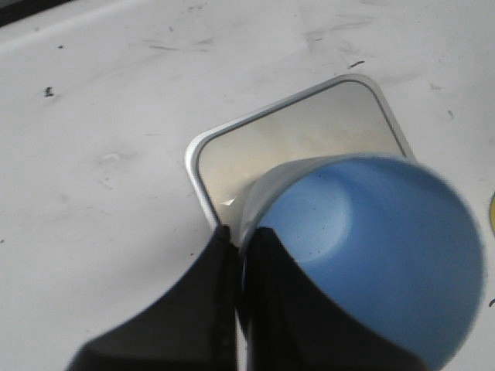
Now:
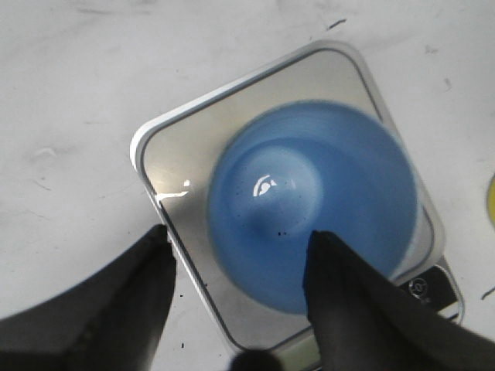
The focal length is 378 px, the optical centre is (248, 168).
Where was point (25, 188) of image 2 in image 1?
[91, 187]
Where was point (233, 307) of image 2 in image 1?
hidden
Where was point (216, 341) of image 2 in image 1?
hidden
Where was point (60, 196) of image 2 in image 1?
[121, 195]
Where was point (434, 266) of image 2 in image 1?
hidden
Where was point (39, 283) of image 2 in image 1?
[96, 270]
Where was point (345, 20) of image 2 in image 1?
[363, 61]
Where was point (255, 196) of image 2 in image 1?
moved
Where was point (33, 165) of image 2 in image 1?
[100, 168]
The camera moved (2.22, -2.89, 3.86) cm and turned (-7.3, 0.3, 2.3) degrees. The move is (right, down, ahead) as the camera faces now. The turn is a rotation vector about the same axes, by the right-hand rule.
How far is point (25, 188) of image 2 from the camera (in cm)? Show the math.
Match in image 1: (91, 187)
Lens distortion: small
Without the rotation = (91, 187) rotated by (7.3, -0.3, -2.3) degrees = (88, 145)
Disparity in x = 88 − 25 = 63 px
Pixels from centre = 88 − 248 = -160 px
Depth = (focal length × move right − pixels from centre × move ahead) / disparity = (378 × 2.22 − (-160) × 3.86) / 63 = (839.16 − (-617.6)) / 63 = 1456.76 / 63 = 23.1 cm
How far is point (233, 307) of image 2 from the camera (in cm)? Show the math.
Match in image 1: hidden, so can't triangulate
Estimated depth ≈ 20.9 cm
